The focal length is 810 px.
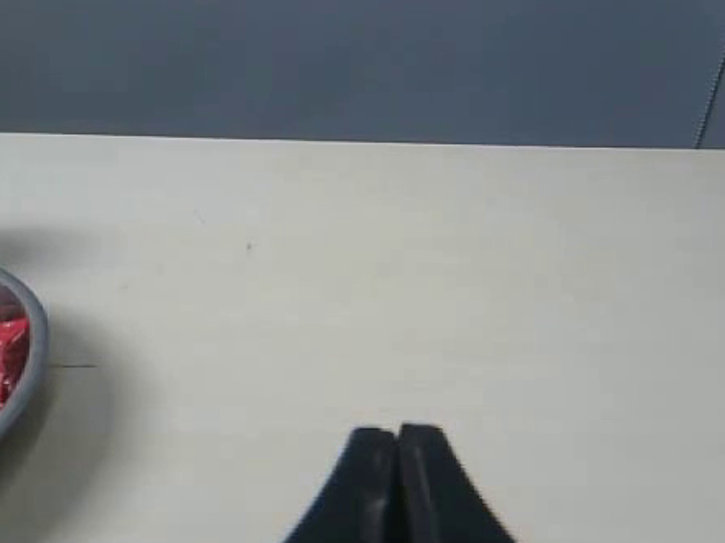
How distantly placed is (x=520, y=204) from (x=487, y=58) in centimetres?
33.9

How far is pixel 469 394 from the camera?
0.41 meters

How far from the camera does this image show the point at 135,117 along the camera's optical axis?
2.957ft

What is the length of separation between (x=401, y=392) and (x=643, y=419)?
0.12 m

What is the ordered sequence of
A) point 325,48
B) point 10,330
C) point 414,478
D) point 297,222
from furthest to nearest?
point 325,48 → point 297,222 → point 10,330 → point 414,478

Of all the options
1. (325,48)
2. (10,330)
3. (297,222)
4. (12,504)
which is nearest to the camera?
(12,504)

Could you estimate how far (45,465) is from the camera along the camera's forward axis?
37.3cm

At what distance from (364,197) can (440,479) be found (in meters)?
0.51

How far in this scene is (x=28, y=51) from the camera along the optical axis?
2.814 feet

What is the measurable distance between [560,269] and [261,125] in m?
0.49

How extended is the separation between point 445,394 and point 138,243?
0.783 feet

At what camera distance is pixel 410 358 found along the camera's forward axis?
0.44m

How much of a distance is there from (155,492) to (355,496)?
0.950 feet

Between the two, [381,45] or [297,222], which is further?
[381,45]

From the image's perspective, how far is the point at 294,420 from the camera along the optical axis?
39.8cm

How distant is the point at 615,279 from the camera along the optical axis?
0.51 meters

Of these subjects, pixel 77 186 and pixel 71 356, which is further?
pixel 77 186

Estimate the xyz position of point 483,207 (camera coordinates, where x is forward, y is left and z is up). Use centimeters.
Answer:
(58.8, -8.8, 4.7)

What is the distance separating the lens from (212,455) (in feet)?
1.24

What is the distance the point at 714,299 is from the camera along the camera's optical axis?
1.616ft

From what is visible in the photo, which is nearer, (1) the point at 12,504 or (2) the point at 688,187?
(1) the point at 12,504

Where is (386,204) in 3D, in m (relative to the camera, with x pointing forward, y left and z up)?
(0.590, -0.017, 0.049)

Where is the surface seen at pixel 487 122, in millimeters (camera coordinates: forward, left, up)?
(920, -144, 171)
